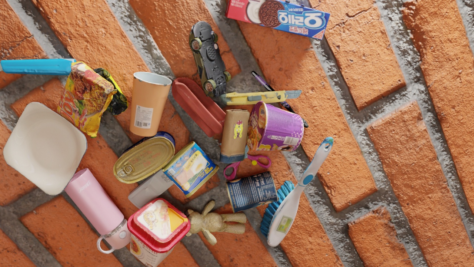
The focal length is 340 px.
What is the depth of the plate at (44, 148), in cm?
72.4
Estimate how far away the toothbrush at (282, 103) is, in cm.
77.3
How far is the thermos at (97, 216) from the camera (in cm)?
77.7
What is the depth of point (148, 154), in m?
0.738
